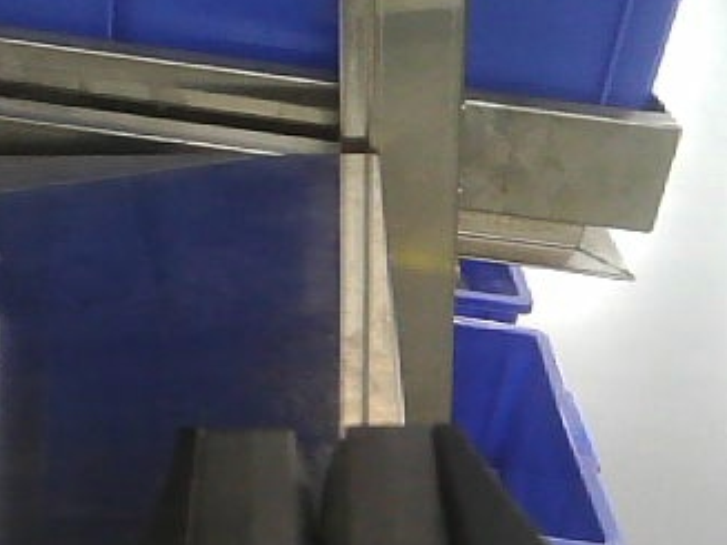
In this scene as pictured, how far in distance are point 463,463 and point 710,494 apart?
1.75 m

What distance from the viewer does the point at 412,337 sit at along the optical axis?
63.2cm

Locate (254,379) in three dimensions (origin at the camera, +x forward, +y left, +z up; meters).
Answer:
(0.380, 0.038, -0.037)

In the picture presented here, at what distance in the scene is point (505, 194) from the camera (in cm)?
65.6

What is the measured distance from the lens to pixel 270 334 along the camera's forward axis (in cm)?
40.4

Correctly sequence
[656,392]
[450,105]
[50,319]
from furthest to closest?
[656,392] → [450,105] → [50,319]

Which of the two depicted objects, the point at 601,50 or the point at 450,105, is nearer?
the point at 450,105

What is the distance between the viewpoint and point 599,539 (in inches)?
40.88

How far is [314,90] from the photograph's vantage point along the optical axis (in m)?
0.58

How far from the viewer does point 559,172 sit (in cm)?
64.8

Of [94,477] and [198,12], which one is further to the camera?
[198,12]

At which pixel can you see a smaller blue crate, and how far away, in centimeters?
[550, 443], 123.1 centimeters

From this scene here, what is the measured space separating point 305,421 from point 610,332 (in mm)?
1903

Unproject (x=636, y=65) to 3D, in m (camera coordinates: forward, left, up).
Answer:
(0.640, -0.158, 0.120)

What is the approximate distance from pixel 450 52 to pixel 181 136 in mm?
154

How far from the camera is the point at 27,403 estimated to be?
0.36 m

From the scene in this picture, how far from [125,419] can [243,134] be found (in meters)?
0.26

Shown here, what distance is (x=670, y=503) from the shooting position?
5.650ft
